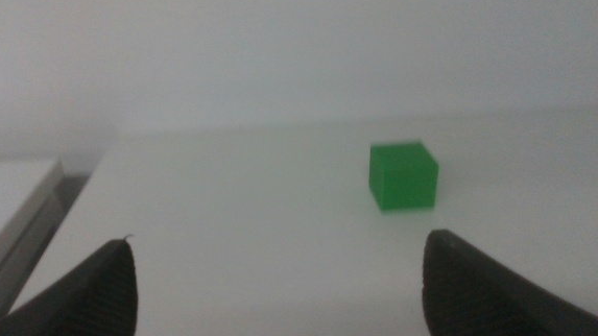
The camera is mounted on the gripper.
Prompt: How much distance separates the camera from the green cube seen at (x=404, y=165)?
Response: Depth: 44.0 centimetres.

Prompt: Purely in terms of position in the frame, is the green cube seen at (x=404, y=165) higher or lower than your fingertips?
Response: The green cube seen at (x=404, y=165) is higher in the frame.

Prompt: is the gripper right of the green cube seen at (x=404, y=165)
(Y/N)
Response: N

